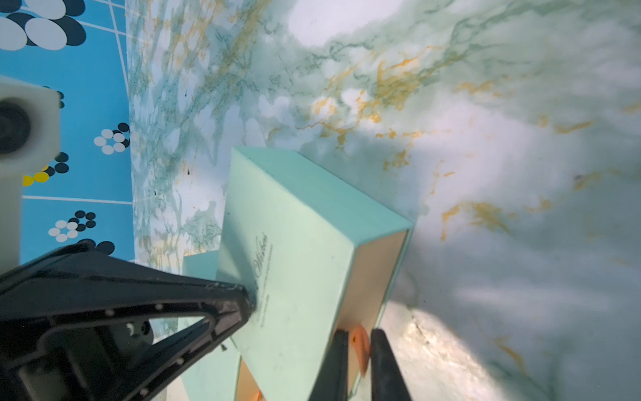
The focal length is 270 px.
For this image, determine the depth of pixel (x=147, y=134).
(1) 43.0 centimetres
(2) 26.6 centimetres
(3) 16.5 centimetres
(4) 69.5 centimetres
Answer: (1) 43.0 centimetres
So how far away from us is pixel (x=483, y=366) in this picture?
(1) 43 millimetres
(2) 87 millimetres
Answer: (2) 87 millimetres
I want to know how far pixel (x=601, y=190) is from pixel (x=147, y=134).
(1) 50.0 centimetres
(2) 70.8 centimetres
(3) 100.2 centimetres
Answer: (1) 50.0 centimetres
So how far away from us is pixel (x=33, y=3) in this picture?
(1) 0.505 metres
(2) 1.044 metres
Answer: (1) 0.505 metres
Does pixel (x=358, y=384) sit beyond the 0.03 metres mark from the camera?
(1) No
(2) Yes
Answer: (2) Yes
